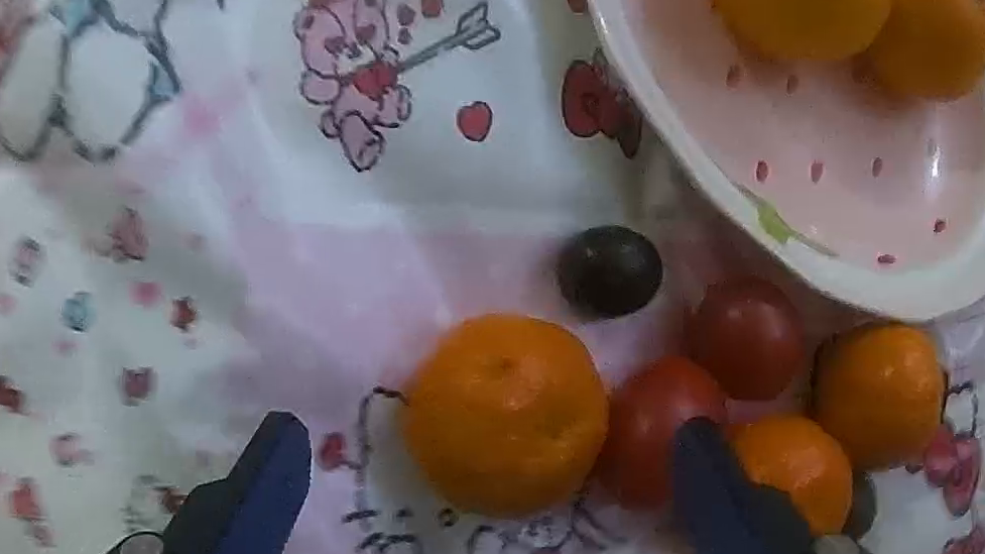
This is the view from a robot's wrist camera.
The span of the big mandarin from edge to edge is 4 cm.
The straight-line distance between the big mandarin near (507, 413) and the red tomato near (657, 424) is 4 cm.
